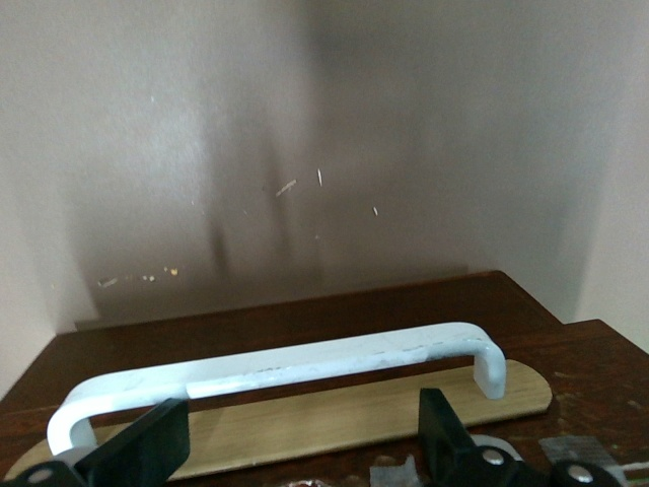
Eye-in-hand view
Could you check which is nearer to the camera, the surface at (516, 449) or the surface at (281, 125)?
=> surface at (516, 449)
Which is nearest the camera out of the surface at (163, 441) and the surface at (633, 39)?
=> surface at (163, 441)
Would you say the surface at (467, 468) or the surface at (38, 220) is farther from the camera?
=> surface at (38, 220)
Looking at this photo, what's the depth of the surface at (472, 164), in centimeters? Number only.
=> 27.7
